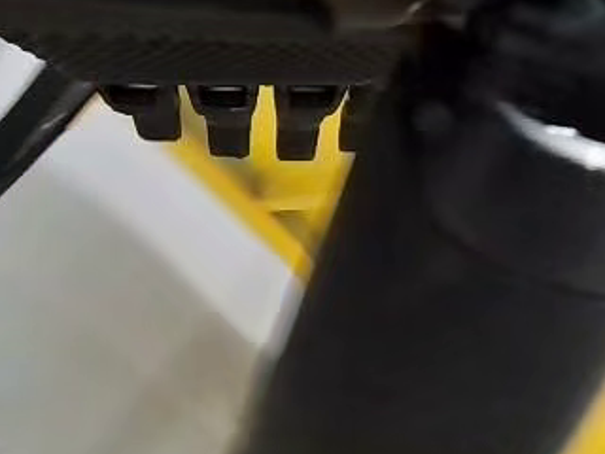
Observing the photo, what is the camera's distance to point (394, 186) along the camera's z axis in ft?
0.227

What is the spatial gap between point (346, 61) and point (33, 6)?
4.0 centimetres

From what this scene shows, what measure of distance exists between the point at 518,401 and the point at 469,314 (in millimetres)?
13

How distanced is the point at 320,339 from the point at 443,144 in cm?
3.3

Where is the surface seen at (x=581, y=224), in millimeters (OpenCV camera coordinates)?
(29, 0, 62)

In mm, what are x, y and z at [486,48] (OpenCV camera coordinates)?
(20, -19, 61)

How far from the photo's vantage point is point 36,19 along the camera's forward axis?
6.3cm

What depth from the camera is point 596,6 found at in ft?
0.190

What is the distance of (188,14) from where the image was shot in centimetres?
6.1

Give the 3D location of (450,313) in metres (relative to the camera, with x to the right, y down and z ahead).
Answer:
(0.018, 0.010, 0.071)

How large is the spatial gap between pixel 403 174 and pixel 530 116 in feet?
0.049

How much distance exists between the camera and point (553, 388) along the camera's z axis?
0.073 m

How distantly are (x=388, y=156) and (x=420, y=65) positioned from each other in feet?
0.037

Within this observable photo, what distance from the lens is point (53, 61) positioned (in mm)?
81

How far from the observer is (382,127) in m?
0.070

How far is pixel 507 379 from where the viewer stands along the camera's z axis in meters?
0.073

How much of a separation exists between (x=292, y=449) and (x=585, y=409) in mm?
41

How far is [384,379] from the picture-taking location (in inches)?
3.08
